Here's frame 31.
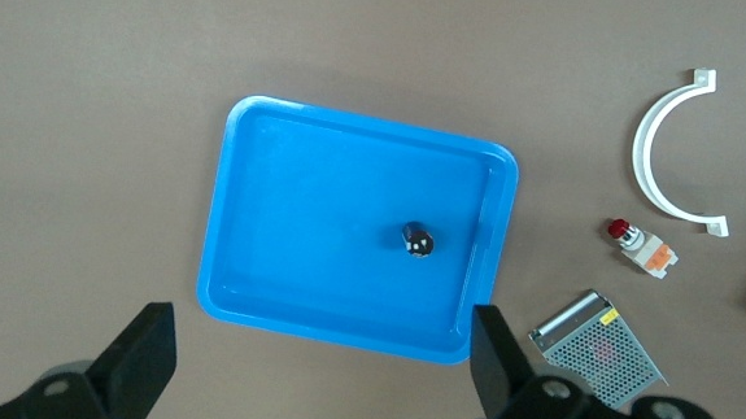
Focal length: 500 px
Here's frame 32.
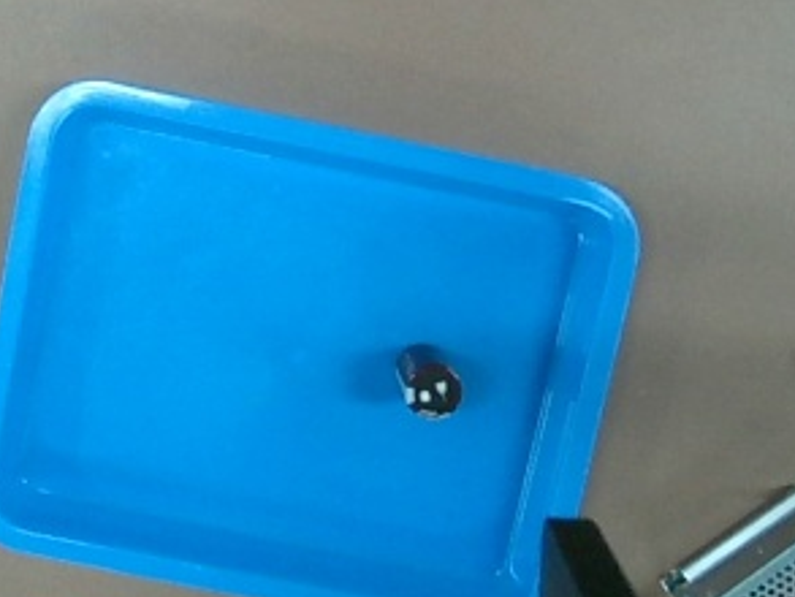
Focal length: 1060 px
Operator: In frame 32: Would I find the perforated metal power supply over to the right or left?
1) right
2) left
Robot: 1
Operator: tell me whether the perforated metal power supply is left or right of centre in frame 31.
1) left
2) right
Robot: 2
